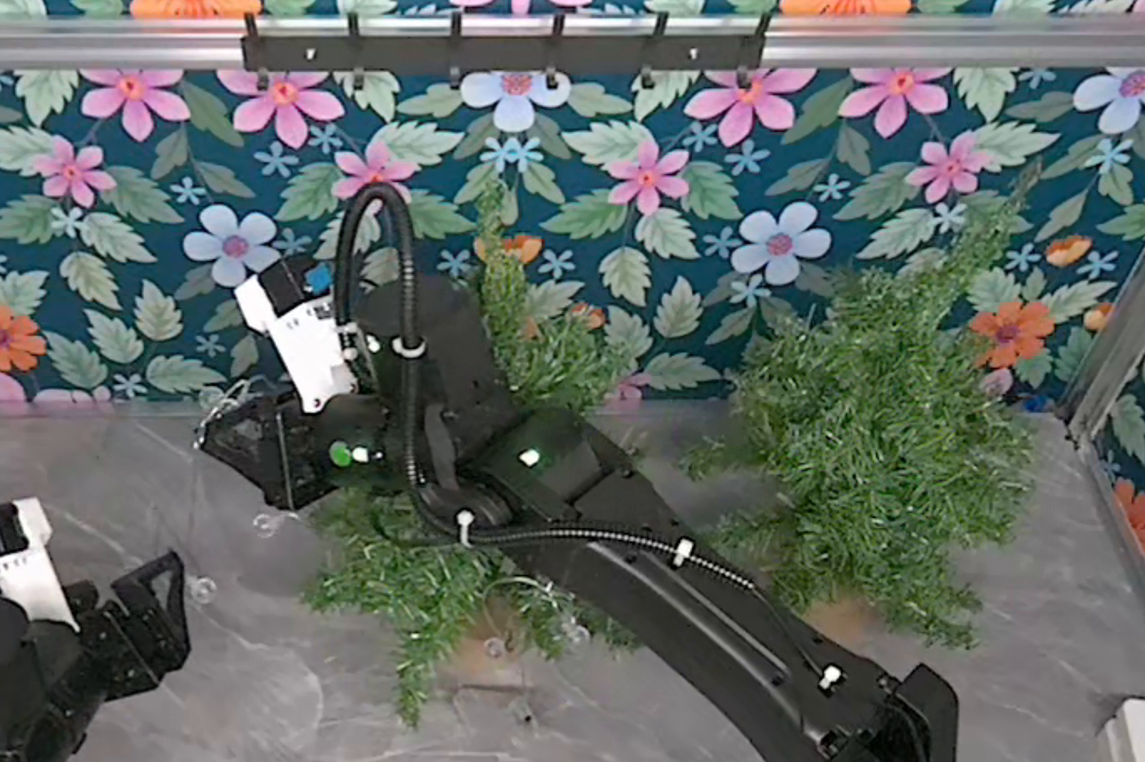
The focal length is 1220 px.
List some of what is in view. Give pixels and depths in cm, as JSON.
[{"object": "black hook rail", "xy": [266, 54], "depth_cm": 93.3}]
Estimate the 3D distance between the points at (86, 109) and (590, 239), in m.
0.452
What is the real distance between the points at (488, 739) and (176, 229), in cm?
53.0
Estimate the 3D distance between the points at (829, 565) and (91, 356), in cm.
72.8
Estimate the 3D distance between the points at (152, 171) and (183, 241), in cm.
7.7
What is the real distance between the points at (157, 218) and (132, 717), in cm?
44.0
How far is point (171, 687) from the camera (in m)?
1.033
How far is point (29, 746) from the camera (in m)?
0.655
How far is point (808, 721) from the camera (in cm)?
57.8
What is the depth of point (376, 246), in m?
1.121
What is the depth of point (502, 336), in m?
0.767
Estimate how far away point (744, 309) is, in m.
1.180
